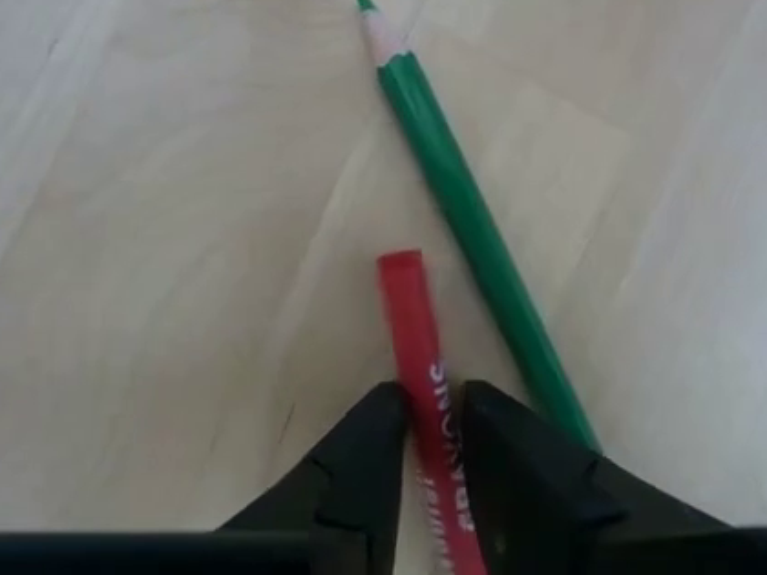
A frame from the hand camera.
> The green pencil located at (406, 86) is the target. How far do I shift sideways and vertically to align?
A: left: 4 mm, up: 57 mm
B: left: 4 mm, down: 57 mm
A
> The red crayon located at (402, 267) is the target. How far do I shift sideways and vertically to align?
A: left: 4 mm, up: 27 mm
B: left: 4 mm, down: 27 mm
A
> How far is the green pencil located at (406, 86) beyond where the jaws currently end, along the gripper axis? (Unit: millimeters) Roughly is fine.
13 mm
